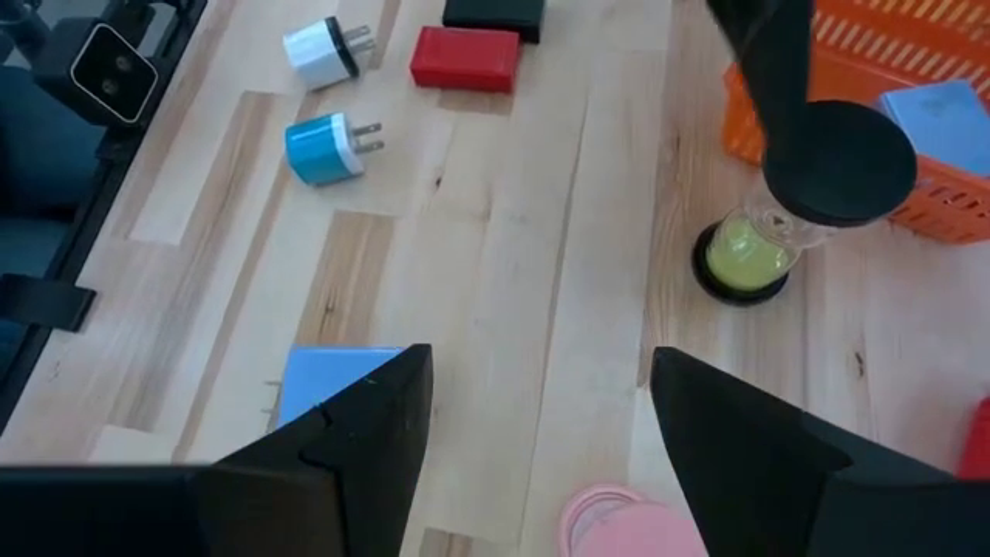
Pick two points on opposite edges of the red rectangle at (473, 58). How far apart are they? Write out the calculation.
Actual size ≈ 6.3 cm
Endpoints: (414, 54), (517, 62)
Apparent size = √((517 - 414)² + (62 - 54)²) = 103 px
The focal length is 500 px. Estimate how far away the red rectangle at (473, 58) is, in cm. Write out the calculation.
Depth = focal length · actual size / apparent size = 500 · 6.3 / 103 = 30.6 cm
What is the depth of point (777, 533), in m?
0.066
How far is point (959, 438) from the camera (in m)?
0.223
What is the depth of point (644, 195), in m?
0.276
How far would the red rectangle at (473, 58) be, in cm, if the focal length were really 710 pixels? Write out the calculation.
Depth = focal length · actual size / apparent size = 710 · 6.3 / 103 = 43.4 cm
